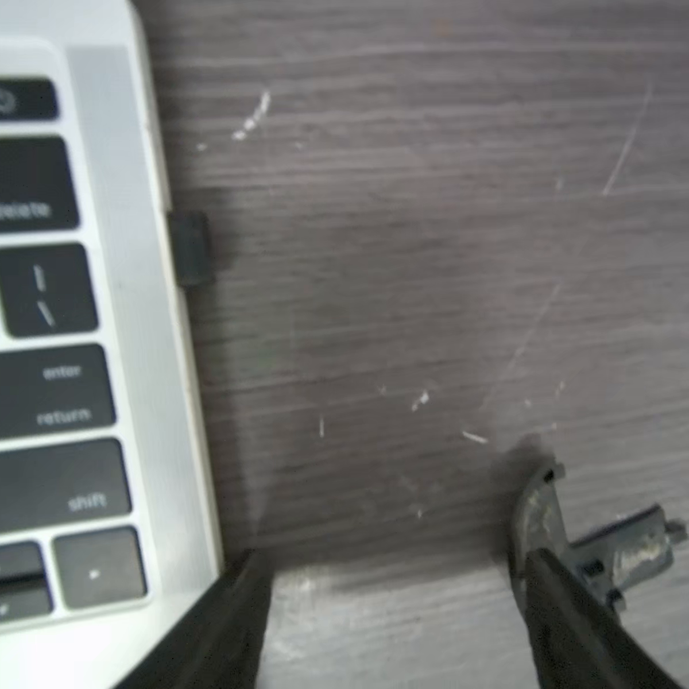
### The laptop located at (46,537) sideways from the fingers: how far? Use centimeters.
left: 7.6 cm

